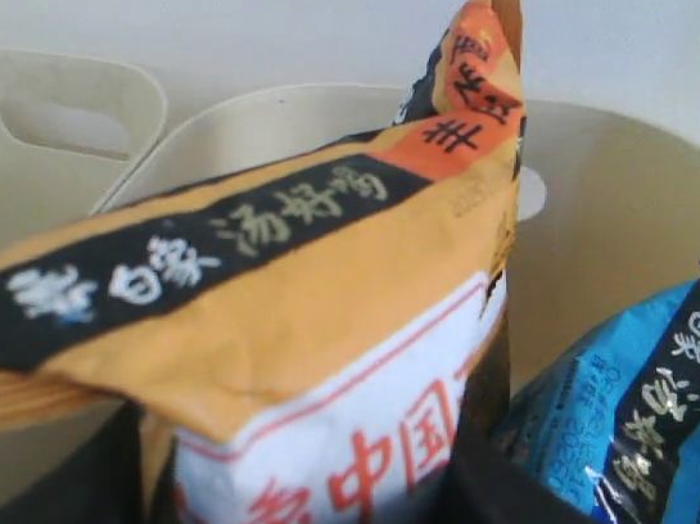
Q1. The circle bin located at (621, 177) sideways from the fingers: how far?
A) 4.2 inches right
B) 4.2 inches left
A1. A

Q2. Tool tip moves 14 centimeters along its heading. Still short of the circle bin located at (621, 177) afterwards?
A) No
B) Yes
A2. A

